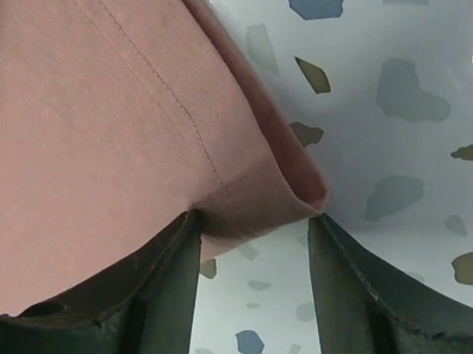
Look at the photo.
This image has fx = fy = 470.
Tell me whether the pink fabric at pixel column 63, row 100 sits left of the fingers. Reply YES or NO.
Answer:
YES
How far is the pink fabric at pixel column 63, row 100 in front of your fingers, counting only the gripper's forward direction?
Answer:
30 mm
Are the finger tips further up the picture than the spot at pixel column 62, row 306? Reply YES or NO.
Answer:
YES
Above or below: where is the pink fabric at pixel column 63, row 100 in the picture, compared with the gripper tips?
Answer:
above
